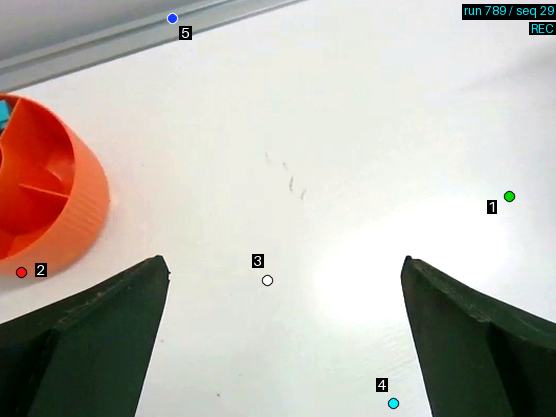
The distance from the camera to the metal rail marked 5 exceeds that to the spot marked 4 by 136 mm.
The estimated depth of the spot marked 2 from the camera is 371 mm.
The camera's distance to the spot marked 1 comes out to 438 mm.
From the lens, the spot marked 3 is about 412 mm away.
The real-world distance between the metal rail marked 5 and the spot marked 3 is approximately 343 mm.
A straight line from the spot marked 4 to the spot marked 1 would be 254 mm long.
